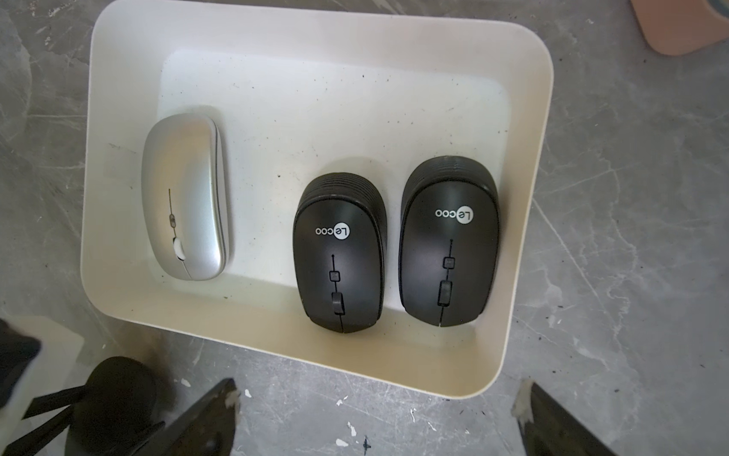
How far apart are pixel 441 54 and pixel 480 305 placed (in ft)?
0.477

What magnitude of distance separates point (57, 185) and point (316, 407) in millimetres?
278

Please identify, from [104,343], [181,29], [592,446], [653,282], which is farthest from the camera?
[104,343]

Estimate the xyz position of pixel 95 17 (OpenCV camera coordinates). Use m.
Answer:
(-0.214, -0.155, 0.231)

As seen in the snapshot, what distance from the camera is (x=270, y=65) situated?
20.8cm

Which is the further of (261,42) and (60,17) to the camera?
(60,17)

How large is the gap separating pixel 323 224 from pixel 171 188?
0.384ft

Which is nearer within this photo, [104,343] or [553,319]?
[553,319]

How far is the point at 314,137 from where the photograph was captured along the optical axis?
0.676 feet

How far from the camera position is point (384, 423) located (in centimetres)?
21.2

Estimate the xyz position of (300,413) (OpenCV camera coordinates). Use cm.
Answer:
(-4.9, 13.4, 22.3)

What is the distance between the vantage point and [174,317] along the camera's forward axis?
207mm

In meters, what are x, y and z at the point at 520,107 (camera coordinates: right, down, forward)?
(0.096, -0.069, 0.177)

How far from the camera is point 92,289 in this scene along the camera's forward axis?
206mm

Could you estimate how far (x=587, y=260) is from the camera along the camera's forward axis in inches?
7.24

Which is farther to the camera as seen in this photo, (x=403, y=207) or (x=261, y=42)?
(x=261, y=42)

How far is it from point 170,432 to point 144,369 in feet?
0.696

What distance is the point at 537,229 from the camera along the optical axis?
0.615 ft

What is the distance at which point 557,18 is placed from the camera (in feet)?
0.589

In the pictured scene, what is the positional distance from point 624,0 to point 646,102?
5.9cm

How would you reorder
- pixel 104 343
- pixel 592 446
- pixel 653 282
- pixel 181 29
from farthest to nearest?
pixel 104 343 → pixel 181 29 → pixel 653 282 → pixel 592 446

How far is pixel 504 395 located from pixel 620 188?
0.146 meters

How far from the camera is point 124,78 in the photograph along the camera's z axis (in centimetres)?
20.8
